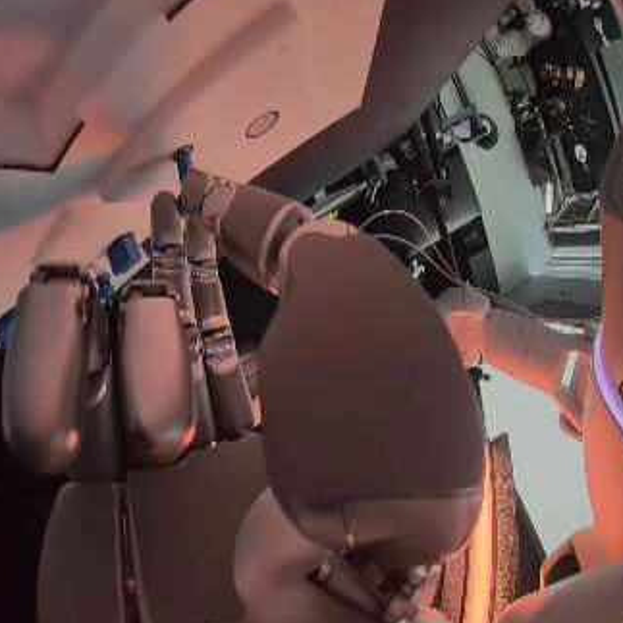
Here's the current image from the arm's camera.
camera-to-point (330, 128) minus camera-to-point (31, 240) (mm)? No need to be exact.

159 mm.

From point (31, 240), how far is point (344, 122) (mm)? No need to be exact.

277 mm.

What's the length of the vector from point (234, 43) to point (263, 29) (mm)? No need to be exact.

13 mm.

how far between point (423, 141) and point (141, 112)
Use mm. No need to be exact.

613 mm.

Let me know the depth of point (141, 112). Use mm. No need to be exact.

71 mm.

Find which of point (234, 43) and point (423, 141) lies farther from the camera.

Point (423, 141).

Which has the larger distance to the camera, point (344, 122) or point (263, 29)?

Point (344, 122).

